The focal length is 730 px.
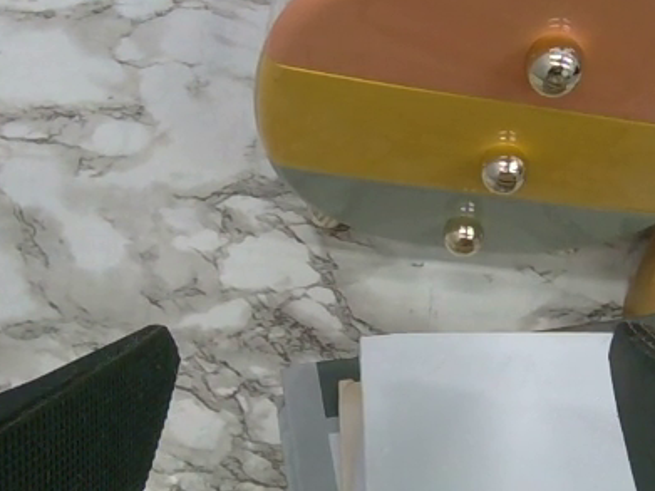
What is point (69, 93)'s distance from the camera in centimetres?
48.9

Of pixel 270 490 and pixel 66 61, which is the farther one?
pixel 66 61

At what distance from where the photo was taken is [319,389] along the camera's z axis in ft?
0.77

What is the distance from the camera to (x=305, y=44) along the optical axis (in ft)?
0.93

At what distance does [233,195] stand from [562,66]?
25.6cm

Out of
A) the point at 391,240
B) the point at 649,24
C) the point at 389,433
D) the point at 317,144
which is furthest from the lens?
the point at 391,240

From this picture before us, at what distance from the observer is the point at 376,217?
1.342ft

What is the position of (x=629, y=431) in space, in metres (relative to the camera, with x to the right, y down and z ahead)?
(0.057, 0.036, 0.132)

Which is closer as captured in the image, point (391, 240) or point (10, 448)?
point (10, 448)

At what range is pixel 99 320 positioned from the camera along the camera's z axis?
43.2 centimetres

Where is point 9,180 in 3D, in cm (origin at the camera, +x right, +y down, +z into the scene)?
(-18.8, -3.9, 46.3)

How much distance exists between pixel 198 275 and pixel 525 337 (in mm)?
279

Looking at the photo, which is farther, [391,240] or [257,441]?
[391,240]

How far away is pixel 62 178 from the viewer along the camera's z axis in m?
0.47

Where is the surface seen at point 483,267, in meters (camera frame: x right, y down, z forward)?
(0.100, 0.014, 0.457)

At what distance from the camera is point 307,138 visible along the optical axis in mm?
340

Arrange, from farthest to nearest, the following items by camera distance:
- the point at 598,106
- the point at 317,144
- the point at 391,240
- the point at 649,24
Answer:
1. the point at 391,240
2. the point at 317,144
3. the point at 598,106
4. the point at 649,24

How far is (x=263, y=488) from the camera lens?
40.1 cm

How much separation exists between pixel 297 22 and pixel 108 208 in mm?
227

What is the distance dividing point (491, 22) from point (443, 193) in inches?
4.92

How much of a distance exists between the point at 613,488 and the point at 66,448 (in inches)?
5.48

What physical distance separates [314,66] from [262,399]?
0.672ft

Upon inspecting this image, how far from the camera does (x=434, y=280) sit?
452 millimetres
